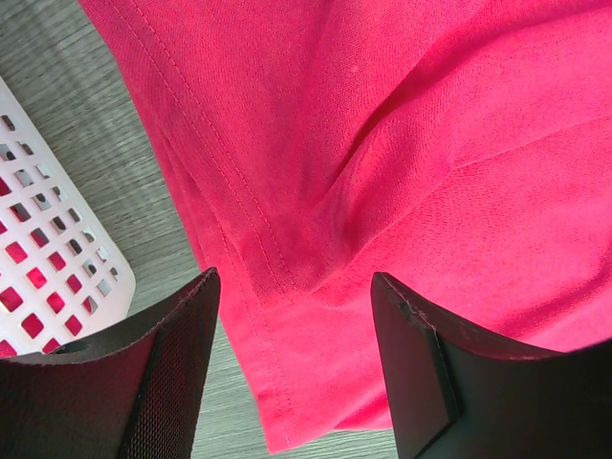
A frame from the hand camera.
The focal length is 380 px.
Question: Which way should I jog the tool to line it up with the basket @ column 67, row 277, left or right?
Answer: For the basket, it's left.

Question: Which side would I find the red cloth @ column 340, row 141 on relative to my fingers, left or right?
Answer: Should be right.

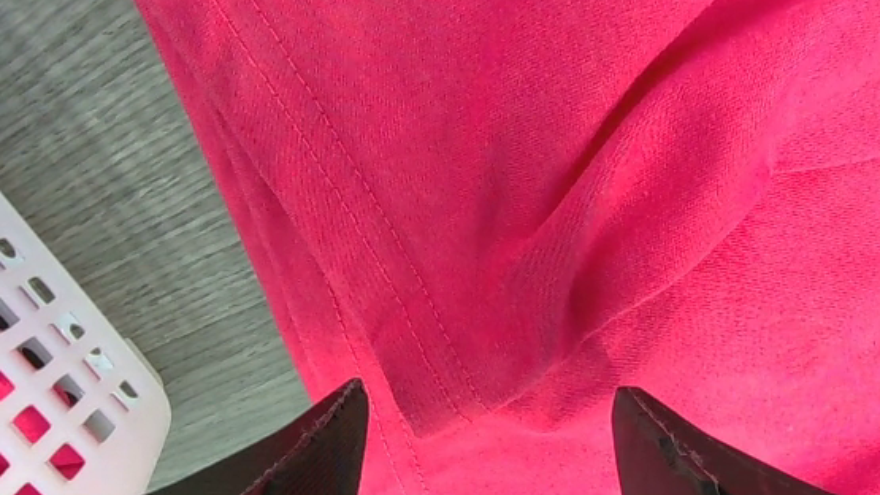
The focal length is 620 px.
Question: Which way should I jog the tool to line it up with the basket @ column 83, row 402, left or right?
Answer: For the basket, it's left.

